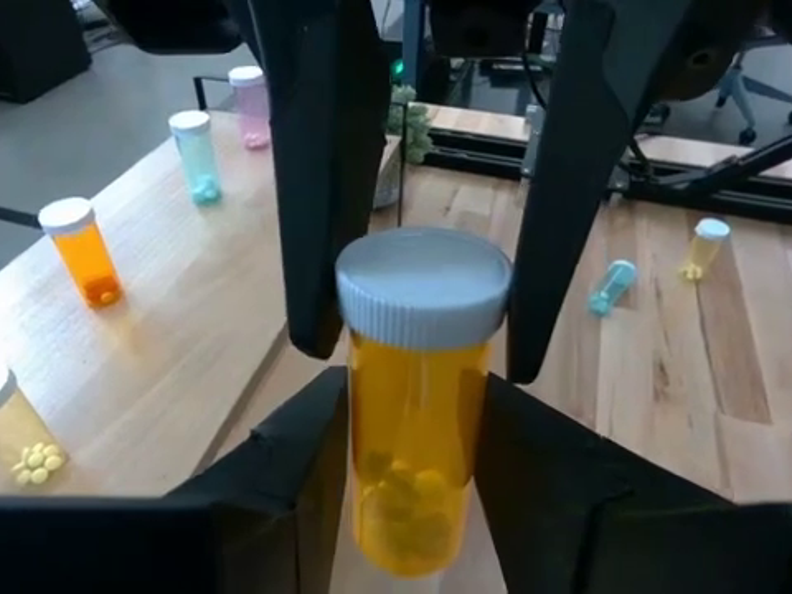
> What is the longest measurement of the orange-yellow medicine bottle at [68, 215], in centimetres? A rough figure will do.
around 6 cm
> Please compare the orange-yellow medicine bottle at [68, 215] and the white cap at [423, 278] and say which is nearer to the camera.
the white cap
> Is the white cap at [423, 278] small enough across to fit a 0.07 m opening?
yes
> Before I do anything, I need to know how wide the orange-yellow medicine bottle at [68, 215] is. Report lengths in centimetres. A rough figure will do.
around 2 cm
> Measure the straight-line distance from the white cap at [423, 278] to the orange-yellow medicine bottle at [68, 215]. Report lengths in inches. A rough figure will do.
around 10 in
